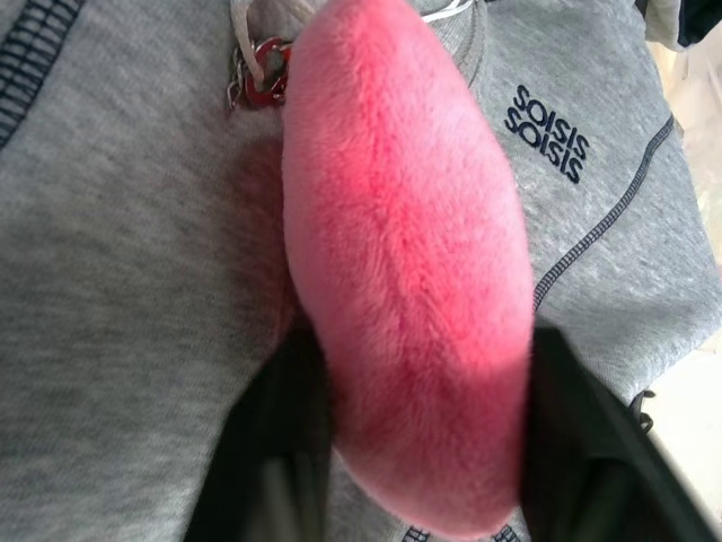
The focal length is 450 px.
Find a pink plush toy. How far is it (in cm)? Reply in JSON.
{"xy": [407, 239], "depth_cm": 6.7}
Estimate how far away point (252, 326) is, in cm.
10.1
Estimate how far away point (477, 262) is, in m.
0.070
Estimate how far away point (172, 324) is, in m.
0.093
